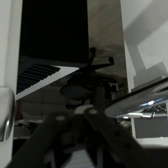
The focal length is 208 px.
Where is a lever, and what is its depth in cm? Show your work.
Location: (148, 95)
Endpoints: (143, 85), (150, 106)
Span in the image = sqrt((150 - 143)^2 + (106 - 85)^2) = 22 px
True span ≈ 1.9 cm
Distance = focal length * true span / span in the image = 208 * 1.9 / 22 = 18.0 cm
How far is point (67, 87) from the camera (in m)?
3.06
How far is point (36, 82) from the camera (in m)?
0.90
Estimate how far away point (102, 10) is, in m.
2.10
